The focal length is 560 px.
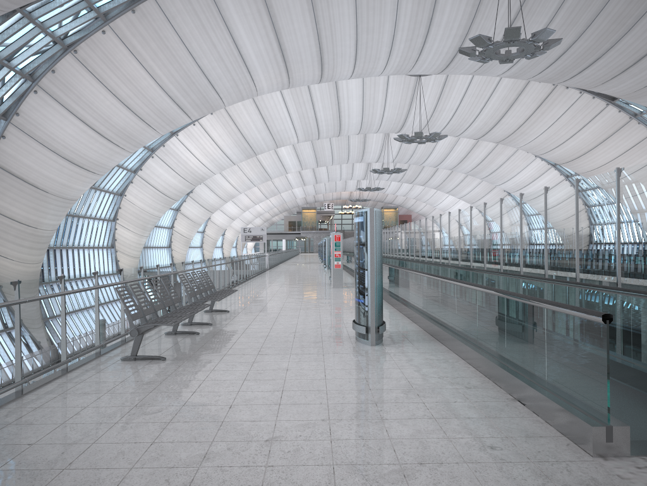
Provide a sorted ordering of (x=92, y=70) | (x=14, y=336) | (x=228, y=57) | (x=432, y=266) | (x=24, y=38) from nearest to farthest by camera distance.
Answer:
1. (x=14, y=336)
2. (x=432, y=266)
3. (x=24, y=38)
4. (x=92, y=70)
5. (x=228, y=57)

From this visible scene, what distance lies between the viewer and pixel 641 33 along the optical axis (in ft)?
91.9

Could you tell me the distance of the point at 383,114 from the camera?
47060mm

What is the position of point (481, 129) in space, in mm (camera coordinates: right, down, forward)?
(13807, -9933, 49074)

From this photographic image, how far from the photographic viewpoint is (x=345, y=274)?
90.6ft

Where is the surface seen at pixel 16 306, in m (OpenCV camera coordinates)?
(-2.90, 0.60, 5.30)

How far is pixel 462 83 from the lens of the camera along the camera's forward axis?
43.3 metres

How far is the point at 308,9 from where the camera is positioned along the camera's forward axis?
26382 millimetres

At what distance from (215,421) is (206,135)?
4244 centimetres

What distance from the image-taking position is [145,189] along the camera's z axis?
46.3 meters

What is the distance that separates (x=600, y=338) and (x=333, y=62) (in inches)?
1148

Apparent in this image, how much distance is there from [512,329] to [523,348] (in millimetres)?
303

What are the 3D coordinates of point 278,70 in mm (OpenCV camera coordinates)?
(-2464, -9390, 30557)

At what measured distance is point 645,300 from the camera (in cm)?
530

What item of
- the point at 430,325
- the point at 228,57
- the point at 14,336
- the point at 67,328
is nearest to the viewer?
the point at 14,336

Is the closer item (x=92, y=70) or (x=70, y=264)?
(x=92, y=70)

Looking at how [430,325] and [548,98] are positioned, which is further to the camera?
[548,98]

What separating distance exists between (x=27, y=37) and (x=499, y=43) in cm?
1883

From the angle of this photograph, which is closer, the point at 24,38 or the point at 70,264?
the point at 24,38

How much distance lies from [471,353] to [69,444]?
4236 millimetres

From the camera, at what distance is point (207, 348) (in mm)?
7542

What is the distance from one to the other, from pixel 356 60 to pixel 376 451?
96.9ft

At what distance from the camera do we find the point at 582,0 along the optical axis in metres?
26.6
